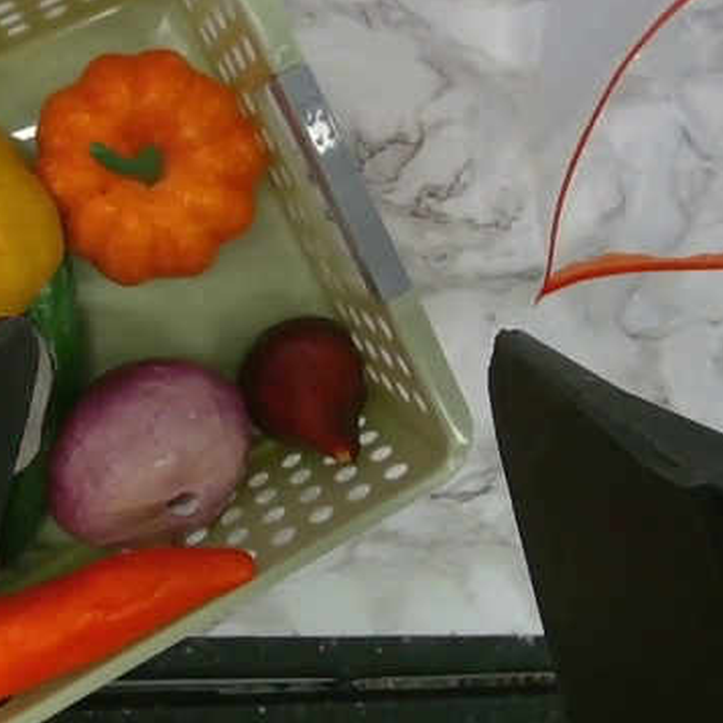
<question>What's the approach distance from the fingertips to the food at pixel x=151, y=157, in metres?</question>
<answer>~0.109 metres</answer>
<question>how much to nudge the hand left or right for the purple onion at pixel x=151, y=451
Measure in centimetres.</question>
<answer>left by 3.9 centimetres</answer>
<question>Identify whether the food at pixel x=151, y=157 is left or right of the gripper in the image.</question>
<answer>left</answer>
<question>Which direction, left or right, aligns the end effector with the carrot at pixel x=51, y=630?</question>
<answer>left</answer>
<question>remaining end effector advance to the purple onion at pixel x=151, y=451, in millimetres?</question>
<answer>~35 millimetres</answer>
